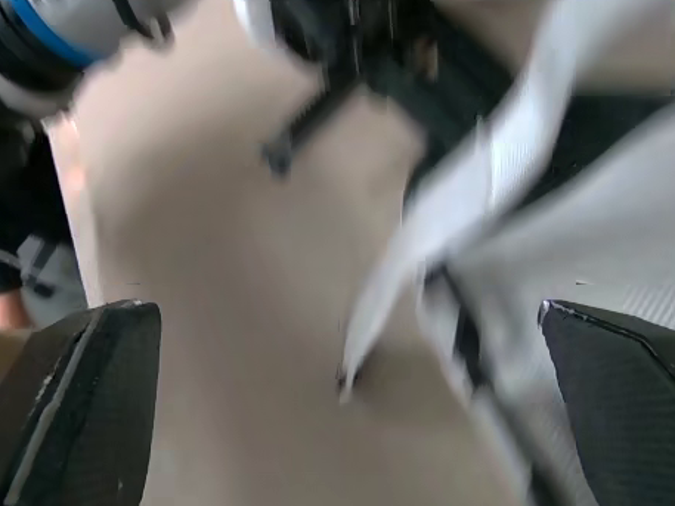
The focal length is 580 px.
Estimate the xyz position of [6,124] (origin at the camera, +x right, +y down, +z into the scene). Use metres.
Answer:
(-0.170, -0.066, 0.286)

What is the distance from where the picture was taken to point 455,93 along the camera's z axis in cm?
16.0

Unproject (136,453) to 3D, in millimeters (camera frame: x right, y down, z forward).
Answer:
(-29, 29, 80)

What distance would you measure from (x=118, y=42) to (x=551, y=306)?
0.230 m

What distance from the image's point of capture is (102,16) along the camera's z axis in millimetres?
240

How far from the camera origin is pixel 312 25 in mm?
171

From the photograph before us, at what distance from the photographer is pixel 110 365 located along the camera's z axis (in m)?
0.070

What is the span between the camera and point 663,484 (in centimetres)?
7.2

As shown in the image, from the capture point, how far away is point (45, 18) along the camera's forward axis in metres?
0.237

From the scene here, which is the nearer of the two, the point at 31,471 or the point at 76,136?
the point at 31,471

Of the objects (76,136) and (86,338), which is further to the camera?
(76,136)

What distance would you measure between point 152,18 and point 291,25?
0.100 m

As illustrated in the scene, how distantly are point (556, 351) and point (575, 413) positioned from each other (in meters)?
0.011

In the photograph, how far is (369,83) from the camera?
18.3cm

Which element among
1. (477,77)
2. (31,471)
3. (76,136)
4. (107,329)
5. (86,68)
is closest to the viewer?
(31,471)

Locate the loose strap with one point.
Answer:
(386, 285)

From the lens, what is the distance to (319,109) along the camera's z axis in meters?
0.195

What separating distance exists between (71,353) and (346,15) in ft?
0.443
